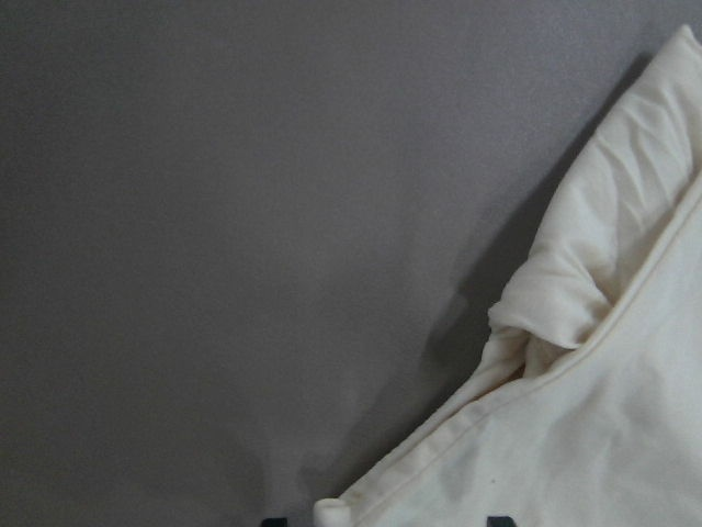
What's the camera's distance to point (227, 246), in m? 0.161
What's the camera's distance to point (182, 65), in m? 0.160
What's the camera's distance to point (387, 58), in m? 0.173
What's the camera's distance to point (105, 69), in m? 0.155
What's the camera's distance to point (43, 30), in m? 0.152
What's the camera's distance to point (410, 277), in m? 0.173
